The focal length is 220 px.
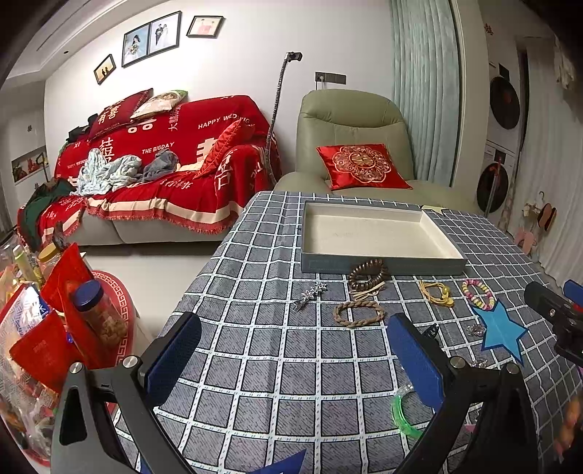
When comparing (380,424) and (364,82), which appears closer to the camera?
(380,424)

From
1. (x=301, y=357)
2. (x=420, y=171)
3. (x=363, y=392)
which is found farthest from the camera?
(x=420, y=171)

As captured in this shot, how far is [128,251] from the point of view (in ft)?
4.379

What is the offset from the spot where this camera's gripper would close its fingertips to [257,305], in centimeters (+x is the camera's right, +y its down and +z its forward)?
(-4.8, 3.8, 15.3)

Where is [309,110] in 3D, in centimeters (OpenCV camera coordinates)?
(10.0, -88.5, 123.4)

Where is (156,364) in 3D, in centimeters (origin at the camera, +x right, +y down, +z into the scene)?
(-5.0, 4.2, 6.3)

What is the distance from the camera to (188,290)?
11.63 inches

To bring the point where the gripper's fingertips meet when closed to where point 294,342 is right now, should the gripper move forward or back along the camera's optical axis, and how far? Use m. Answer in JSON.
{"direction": "forward", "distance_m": 0.104}

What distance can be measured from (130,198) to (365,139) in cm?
146.0

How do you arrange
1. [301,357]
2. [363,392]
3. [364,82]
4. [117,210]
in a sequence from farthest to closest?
[364,82] > [117,210] > [301,357] > [363,392]

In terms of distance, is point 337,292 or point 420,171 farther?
point 420,171

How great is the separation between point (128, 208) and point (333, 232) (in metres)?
1.198

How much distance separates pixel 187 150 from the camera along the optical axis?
141.4 cm

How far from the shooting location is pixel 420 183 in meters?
1.052

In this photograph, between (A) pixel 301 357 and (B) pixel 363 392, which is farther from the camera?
(A) pixel 301 357

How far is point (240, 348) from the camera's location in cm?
22.7

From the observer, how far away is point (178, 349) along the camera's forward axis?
8.0cm

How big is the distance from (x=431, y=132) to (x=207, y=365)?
1.572m

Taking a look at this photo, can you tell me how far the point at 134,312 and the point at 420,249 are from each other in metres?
0.709

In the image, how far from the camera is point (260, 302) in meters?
0.287

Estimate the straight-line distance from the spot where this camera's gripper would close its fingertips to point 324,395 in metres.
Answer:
0.118

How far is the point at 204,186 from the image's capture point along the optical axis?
1.026m

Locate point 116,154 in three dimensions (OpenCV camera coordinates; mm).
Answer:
(-1519, -817, 1348)

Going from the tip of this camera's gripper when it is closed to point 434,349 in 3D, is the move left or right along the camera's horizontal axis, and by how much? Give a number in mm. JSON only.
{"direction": "right", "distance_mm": 56}

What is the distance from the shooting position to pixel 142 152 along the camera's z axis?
54.28 inches

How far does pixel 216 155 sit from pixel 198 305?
103.5 centimetres

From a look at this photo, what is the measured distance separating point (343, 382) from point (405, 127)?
1.620 meters
